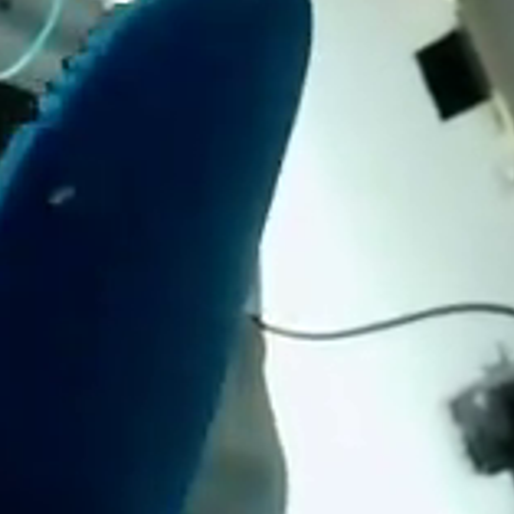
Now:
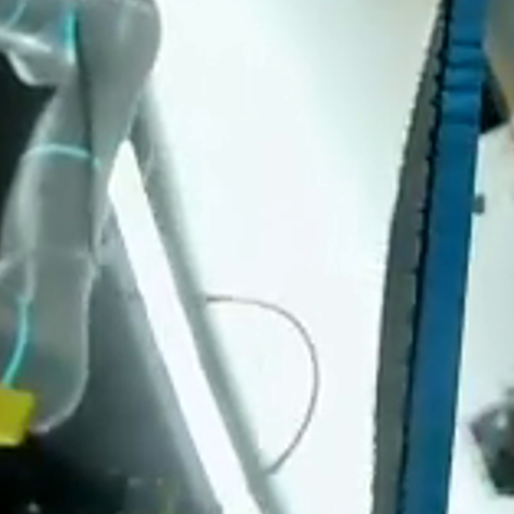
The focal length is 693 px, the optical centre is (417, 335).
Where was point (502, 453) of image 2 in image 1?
[481, 431]
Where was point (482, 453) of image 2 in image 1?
[462, 431]
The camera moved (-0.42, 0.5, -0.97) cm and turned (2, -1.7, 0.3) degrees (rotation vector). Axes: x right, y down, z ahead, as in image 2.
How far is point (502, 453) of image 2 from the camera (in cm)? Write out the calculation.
Same point in image 1: (481, 431)
Lens distortion: small
Without the rotation = (481, 431) rotated by (-2, 1.7, -0.3) degrees = (503, 456)
Shift in y = 456 - 453 = 3 px, too small to triangulate
Estimated depth ~ 279.6 cm
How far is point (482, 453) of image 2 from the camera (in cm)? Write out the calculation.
Same point in image 1: (462, 431)
Lens distortion: small
Without the rotation = (462, 431) rotated by (-2, 1.7, -0.3) degrees = (484, 456)
Shift in y = 456 - 453 = 3 px, too small to triangulate
Estimated depth ~ 284.7 cm
